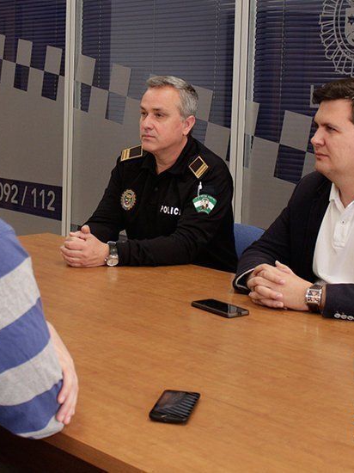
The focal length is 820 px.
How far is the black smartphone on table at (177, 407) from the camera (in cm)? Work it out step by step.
Edges: (148, 417), (200, 394)
Actual size ≈ 10.4 cm
Apparent size = √((200 − 148)² + (417 − 394)²) = 57 px
Depth = focal length × actual size ÷ apparent size = 820 × 10.4 ÷ 57 = 149.6 cm
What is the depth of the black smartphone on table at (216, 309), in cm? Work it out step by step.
Edges: (195, 300), (245, 316)
Actual size ≈ 14.4 cm
Apparent size = √((245 − 195)² + (316 − 300)²) = 52 px
Depth = focal length × actual size ÷ apparent size = 820 × 14.4 ÷ 52 = 227.1 cm
